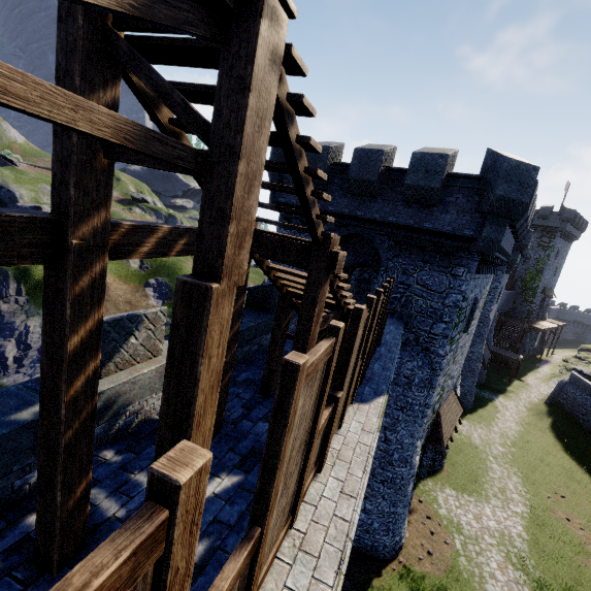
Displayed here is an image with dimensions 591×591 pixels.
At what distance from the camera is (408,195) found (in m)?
12.7

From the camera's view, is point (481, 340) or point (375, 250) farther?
point (481, 340)

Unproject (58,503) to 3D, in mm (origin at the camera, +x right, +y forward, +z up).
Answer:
(-2318, 3301, -2045)

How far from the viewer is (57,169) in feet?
8.84

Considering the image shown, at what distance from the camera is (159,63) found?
2991 mm

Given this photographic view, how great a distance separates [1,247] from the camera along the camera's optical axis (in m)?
2.42

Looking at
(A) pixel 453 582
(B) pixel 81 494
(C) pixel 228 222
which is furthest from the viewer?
(A) pixel 453 582

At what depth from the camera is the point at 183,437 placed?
2.47 meters

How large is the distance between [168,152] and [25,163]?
261 ft

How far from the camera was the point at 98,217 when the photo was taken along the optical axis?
2.92 meters

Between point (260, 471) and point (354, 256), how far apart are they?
1492 cm

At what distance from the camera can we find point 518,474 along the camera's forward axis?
22.1 meters

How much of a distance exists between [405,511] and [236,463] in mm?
12905

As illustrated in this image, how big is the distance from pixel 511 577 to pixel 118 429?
19.1 meters

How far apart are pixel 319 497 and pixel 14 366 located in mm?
35696

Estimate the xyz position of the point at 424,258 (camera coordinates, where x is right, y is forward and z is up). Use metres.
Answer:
(5.29, 13.28, 1.51)

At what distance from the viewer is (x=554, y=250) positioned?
4773cm

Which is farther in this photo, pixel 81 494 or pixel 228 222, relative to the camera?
pixel 81 494

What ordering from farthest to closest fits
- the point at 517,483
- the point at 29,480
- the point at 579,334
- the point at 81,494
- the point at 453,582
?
1. the point at 579,334
2. the point at 517,483
3. the point at 453,582
4. the point at 29,480
5. the point at 81,494

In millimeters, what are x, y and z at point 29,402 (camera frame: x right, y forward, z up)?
(-3490, 4474, -1415)

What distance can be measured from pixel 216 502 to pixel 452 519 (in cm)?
1831

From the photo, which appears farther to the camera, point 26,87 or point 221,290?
point 221,290

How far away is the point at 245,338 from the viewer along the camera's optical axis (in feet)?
30.0
